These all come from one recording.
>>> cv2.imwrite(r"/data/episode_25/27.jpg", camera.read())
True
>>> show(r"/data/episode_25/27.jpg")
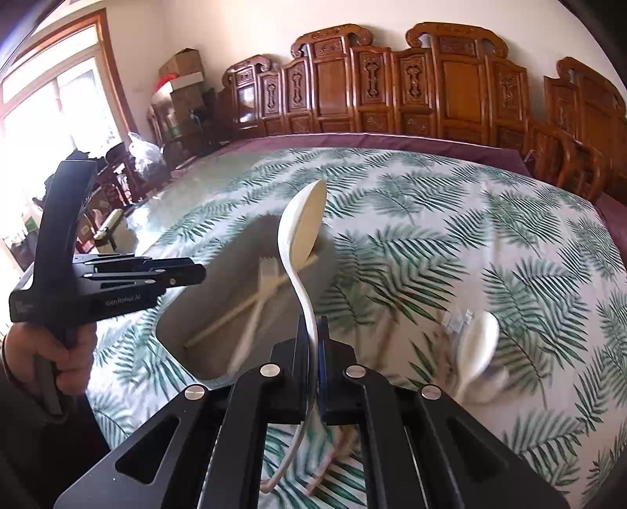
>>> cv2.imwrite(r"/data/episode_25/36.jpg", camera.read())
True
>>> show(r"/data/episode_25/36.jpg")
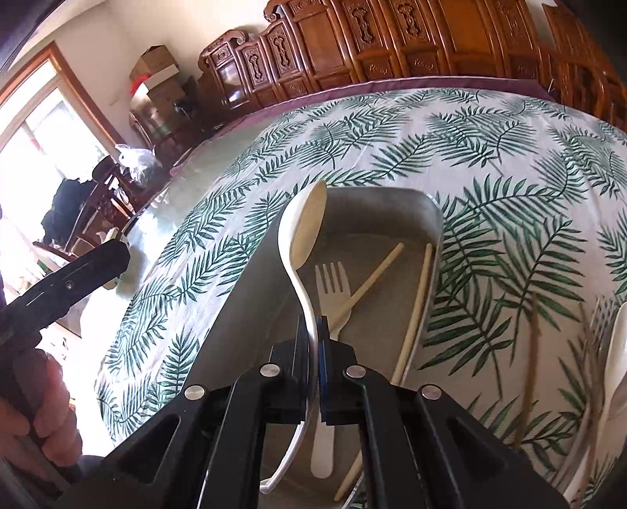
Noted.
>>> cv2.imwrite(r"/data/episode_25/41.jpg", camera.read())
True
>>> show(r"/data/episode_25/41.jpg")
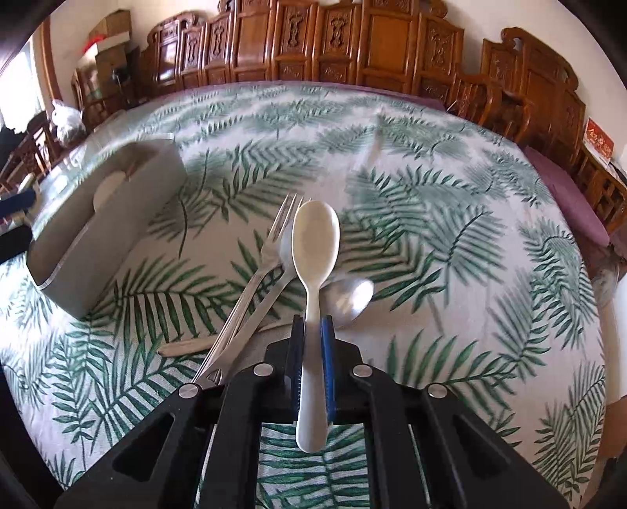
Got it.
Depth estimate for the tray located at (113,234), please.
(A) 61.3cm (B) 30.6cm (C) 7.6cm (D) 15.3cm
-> (D)
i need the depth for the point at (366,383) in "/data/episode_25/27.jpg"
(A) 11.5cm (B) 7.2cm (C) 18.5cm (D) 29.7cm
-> (B)
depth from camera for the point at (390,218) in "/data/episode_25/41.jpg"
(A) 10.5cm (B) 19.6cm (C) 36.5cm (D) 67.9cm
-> (B)
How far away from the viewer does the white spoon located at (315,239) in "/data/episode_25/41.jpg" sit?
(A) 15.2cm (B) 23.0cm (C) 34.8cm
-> (A)
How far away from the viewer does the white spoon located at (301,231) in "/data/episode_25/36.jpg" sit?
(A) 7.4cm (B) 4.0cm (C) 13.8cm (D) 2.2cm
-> (C)
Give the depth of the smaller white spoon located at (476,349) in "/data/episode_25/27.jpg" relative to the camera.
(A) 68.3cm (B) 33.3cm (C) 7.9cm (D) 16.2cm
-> (D)
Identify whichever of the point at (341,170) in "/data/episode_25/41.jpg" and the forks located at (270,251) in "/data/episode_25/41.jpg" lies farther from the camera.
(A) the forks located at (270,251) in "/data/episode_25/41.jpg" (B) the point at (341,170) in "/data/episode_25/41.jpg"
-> (B)
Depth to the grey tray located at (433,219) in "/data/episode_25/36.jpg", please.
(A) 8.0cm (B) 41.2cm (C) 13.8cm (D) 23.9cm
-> (C)
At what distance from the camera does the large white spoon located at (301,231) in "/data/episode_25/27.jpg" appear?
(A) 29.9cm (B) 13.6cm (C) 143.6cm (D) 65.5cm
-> (B)
